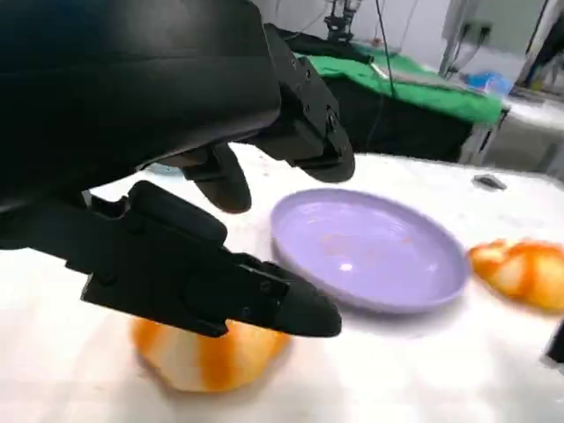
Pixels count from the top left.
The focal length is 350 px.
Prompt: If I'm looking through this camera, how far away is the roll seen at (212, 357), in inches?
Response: Around 8.2in.

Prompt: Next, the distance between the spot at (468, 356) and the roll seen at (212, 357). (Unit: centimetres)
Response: Around 19.9cm.

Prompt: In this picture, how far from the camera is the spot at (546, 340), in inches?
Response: Around 11.8in.

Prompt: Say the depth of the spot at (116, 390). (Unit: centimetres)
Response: Around 19.9cm.

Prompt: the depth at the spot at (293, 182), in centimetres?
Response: Around 49.3cm.

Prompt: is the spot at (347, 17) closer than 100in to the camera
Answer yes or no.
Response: Yes.

